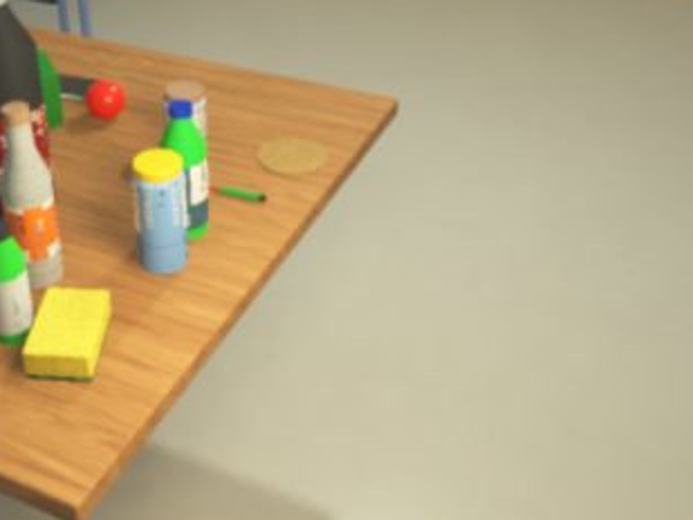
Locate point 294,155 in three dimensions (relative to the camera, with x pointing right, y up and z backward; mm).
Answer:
(-76, 150, -1450)

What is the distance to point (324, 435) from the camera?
1.856m

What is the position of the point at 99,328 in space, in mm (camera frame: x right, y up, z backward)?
(-269, -76, -1082)

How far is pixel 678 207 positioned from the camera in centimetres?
252.7

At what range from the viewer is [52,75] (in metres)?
1.448

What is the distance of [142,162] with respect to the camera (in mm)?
1143

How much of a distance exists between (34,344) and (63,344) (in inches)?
1.23

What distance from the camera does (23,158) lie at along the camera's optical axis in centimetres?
108.7

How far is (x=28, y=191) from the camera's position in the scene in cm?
109.8

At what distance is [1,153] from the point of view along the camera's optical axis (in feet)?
4.029

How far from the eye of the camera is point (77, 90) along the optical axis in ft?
5.193

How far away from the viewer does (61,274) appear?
3.938 feet

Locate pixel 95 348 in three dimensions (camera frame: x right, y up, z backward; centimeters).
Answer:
(-26.9, -9.6, -106.4)
